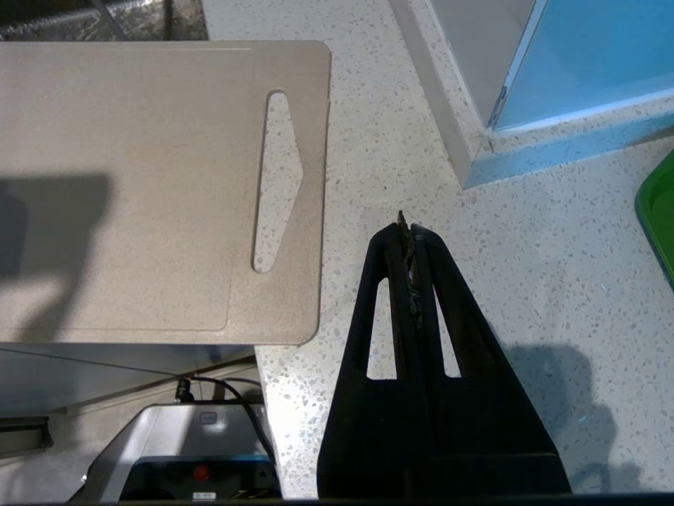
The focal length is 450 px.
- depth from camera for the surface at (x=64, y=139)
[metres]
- Approximately 0.372 m
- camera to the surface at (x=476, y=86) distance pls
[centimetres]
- Approximately 29.0 cm
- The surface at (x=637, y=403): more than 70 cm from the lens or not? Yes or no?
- No
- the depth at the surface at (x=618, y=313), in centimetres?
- Approximately 29.3 cm
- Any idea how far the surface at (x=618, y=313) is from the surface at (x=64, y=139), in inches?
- Approximately 17.2 in
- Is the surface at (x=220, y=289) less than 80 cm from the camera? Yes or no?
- Yes
